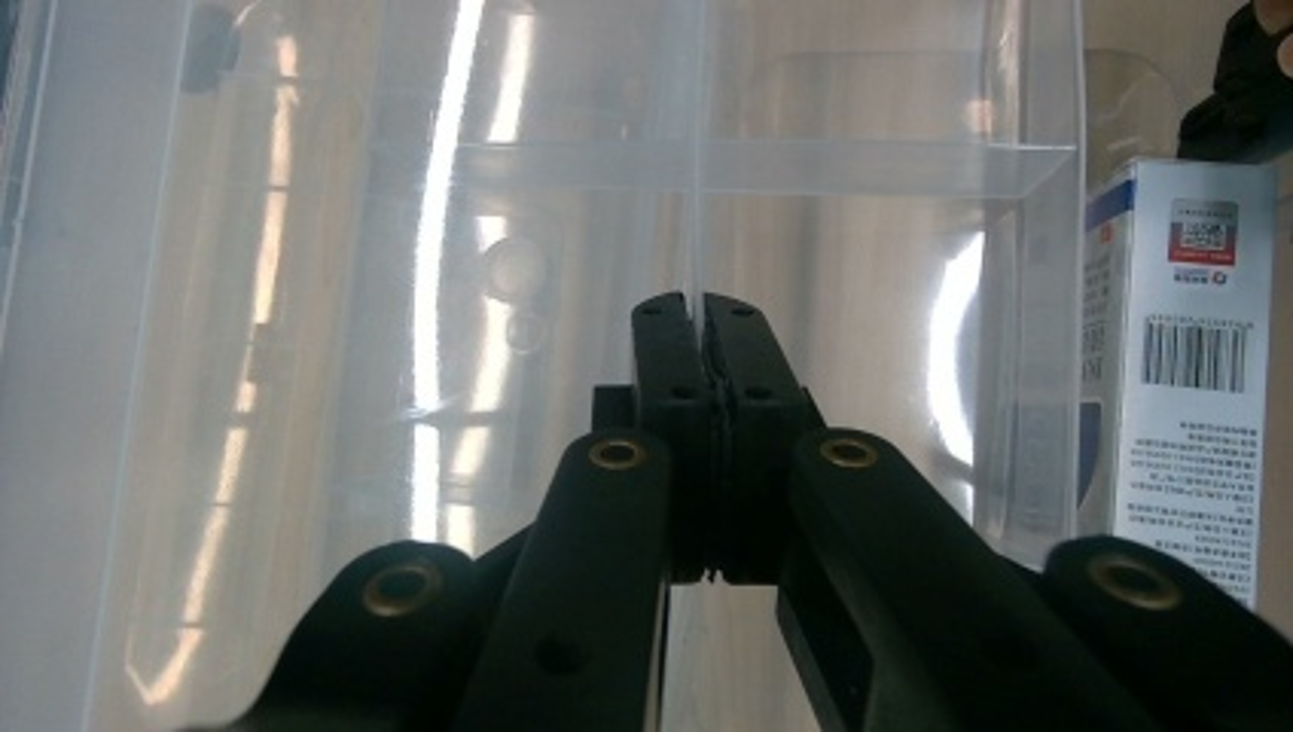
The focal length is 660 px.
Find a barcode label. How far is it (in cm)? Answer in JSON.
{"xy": [1196, 355], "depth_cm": 17.4}
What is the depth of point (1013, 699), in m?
0.05
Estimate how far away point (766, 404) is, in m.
0.09
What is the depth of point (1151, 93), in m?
0.26
